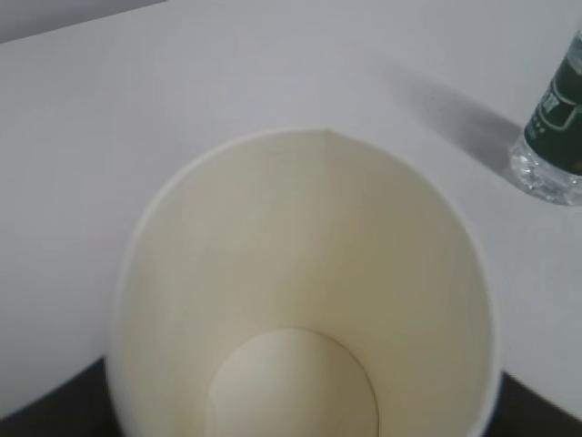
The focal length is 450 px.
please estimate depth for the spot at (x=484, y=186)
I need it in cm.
Roughly 27.8 cm.
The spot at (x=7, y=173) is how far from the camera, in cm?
It's about 26.0 cm away.
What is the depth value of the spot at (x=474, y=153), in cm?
It's roughly 29.9 cm from the lens.
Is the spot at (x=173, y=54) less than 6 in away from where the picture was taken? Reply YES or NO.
NO.
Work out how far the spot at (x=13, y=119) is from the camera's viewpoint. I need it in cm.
Around 29.3 cm.
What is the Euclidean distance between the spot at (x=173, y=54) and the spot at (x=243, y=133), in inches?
It's about 4.5 in.
